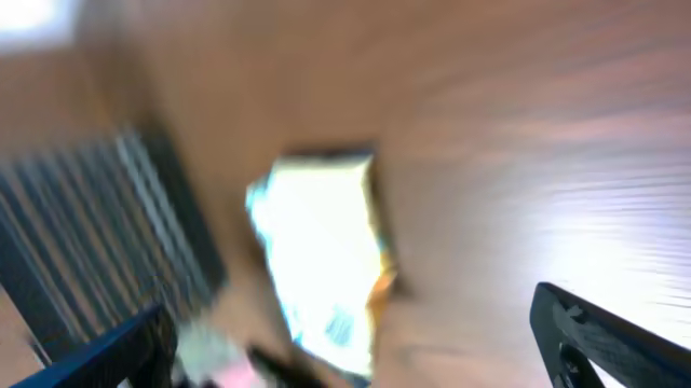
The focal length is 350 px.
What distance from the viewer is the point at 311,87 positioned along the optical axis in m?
0.30

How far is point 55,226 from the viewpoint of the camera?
0.47 meters

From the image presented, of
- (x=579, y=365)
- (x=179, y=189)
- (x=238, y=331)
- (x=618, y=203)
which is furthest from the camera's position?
(x=238, y=331)

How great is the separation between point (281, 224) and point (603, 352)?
321 mm

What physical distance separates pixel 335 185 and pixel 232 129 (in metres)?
0.19

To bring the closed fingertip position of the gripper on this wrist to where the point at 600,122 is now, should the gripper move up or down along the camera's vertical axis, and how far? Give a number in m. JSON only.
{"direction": "up", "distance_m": 0.070}

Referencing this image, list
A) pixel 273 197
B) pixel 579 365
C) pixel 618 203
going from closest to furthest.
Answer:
pixel 579 365
pixel 618 203
pixel 273 197

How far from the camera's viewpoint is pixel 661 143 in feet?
0.53

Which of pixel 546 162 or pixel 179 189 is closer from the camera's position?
pixel 546 162

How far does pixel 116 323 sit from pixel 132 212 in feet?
0.55

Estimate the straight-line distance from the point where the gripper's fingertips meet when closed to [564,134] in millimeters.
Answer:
163

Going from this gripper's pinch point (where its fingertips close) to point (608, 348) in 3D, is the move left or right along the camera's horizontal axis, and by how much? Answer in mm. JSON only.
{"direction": "right", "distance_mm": 51}

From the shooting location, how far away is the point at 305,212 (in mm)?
336

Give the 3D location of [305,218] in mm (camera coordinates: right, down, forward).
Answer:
(-36, 25, 338)

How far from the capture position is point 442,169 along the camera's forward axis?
247mm

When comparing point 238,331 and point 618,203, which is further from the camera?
point 238,331

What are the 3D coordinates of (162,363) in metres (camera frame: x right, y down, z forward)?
(-0.045, 0.043, 0.086)

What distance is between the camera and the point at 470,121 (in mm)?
218

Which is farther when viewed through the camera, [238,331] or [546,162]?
[238,331]

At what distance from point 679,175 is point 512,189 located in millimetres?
76

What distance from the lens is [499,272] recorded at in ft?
0.82

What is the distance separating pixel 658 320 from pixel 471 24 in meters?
0.19

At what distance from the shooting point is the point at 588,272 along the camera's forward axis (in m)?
0.21

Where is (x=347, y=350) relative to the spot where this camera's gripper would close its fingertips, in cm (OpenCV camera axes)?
(0.5, 11.4, 23.2)

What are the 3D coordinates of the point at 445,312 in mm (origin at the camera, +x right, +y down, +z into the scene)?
(90, 104, 304)

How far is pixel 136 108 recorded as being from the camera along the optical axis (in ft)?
2.04

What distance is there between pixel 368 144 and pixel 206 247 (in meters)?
0.45
